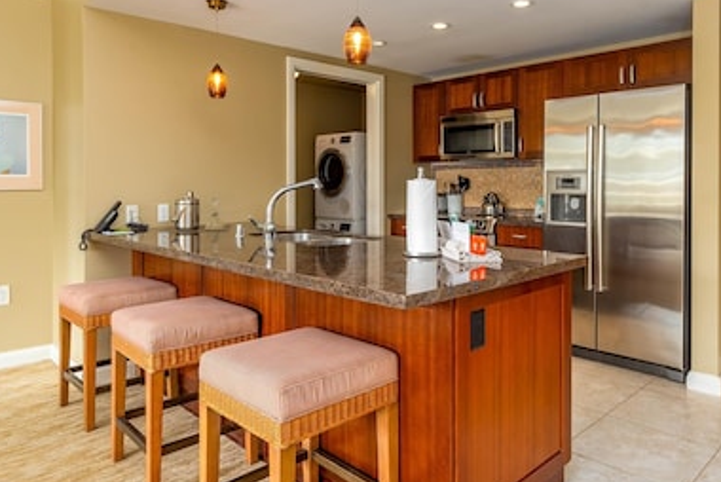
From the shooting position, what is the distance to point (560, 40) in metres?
4.04

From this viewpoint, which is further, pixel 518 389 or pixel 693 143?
pixel 693 143

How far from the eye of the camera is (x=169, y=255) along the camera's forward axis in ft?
8.11

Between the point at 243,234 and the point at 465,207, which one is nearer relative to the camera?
the point at 243,234

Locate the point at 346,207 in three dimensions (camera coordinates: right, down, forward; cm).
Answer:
(-13, -33, 520)

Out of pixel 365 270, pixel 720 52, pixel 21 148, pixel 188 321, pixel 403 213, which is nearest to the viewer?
pixel 365 270

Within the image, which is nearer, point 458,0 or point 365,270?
point 365,270

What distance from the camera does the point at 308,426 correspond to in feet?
5.31

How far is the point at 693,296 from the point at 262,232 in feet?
8.50

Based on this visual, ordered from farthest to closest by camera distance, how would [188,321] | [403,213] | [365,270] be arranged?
1. [403,213]
2. [188,321]
3. [365,270]

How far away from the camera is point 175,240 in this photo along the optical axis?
287 cm

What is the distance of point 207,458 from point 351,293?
0.80 meters

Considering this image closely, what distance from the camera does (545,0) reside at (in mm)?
3137

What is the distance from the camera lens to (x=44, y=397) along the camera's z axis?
10.7 feet

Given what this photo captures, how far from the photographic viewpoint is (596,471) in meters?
2.42

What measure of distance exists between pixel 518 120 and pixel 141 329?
342cm

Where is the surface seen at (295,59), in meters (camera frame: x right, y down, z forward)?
(-0.53, -1.48, 4.35)

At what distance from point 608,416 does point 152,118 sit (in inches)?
128

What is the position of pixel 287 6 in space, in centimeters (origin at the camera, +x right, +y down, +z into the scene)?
(-45, -146, 328)

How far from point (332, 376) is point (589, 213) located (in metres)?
2.66

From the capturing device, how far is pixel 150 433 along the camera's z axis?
218 centimetres

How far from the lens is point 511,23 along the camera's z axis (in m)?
3.61

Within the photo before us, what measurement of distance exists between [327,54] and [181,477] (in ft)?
11.0
